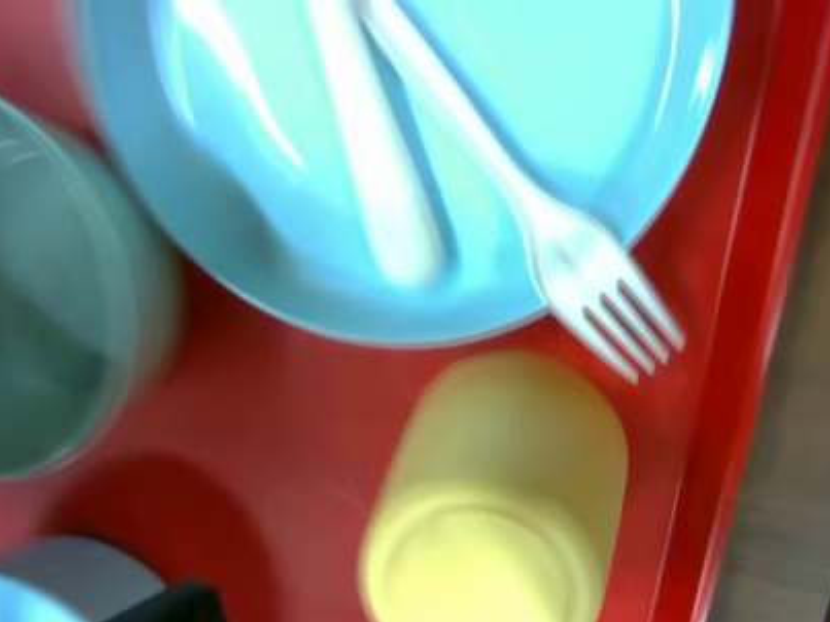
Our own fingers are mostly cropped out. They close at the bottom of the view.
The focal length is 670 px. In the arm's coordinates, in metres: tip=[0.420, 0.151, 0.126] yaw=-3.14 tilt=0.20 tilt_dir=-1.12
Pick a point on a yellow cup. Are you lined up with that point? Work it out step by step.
Yellow cup: at (489, 544)
Going straight down, the gripper lands at: (543, 442)
Offset right in the picture: about -0.010 m
Offset up in the picture: about -0.016 m
Picture right, in the arm's axes = (cos(yaw), sin(yaw)) = (cos(-3.14), sin(-3.14)) = (-1.000, -0.002)
Picture up, in the arm's axes = (-sin(yaw), cos(yaw)) = (0.002, -1.000)
Move = offset right * picture right + offset up * picture up = -0.010 * (-1.000, -0.002) + (-0.016) * (0.002, -1.000) = (0.010, 0.016) m
Goal = tip + move = (0.420, 0.151) + (0.010, 0.016) = (0.430, 0.167) m
Length of the move = sqrt(0.010^2 + 0.016^2) = 0.019 m
Lined up (within 0.02 m)? 0.019 < 0.02, so yes
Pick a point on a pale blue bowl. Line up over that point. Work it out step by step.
Pale blue bowl: at (590, 75)
Going straight down, the gripper lands at: (543, 442)
Offset right in the picture: about 0.009 m
Offset up in the picture: about 0.093 m
Picture right, in the arm's axes = (cos(yaw), sin(yaw)) = (cos(-3.14), sin(-3.14)) = (-1.000, -0.002)
Picture up, in the arm's axes = (-sin(yaw), cos(yaw)) = (0.002, -1.000)
Move = offset right * picture right + offset up * picture up = 0.009 * (-1.000, -0.002) + 0.093 * (0.002, -1.000) = (-0.009, -0.093) m
Goal = tip + move = (0.420, 0.151) + (-0.009, -0.093) = (0.411, 0.058) m
Length of the move = sqrt((-0.009)^2 + (-0.093)^2) = 0.093 m
Lined up to begin with (within 0.02 m)? 0.093 >= 0.02, so no
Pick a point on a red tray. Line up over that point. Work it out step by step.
Red tray: at (223, 485)
Going straight down, the gripper lands at: (543, 442)
Offset right in the picture: about -0.123 m
Offset up in the picture: about -0.048 m
Picture right, in the arm's axes = (cos(yaw), sin(yaw)) = (cos(-3.14), sin(-3.14)) = (-1.000, -0.002)
Picture up, in the arm's axes = (-sin(yaw), cos(yaw)) = (0.002, -1.000)
Move = offset right * picture right + offset up * picture up = -0.123 * (-1.000, -0.002) + (-0.048) * (0.002, -1.000) = (0.123, 0.048) m
Goal = tip + move = (0.420, 0.151) + (0.123, 0.048) = (0.543, 0.199) m
Length of the move = sqrt(0.123^2 + 0.048^2) = 0.132 m
Lined up to begin with (within 0.02 m)? 0.132 >= 0.02, so no
